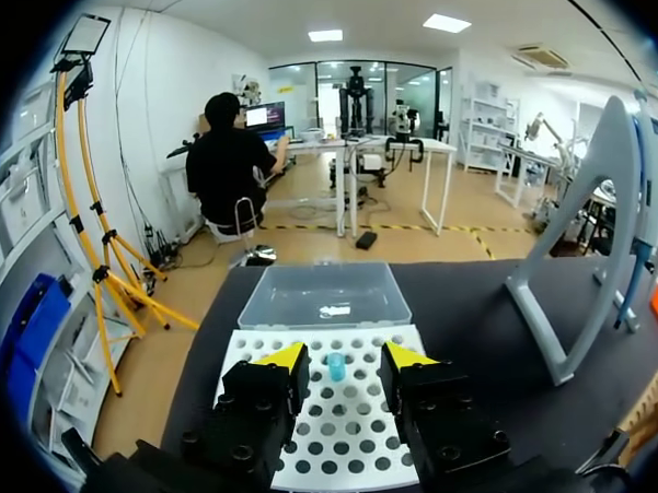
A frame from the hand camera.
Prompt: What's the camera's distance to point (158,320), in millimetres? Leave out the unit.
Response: 1159

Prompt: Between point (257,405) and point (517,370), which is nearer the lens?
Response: point (257,405)

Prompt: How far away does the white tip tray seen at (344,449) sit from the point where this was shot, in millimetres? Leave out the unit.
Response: 85

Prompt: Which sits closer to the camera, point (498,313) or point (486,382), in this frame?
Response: point (486,382)

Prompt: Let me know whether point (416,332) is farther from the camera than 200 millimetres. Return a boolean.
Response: false

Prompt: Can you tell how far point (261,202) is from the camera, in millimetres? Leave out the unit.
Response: 1319

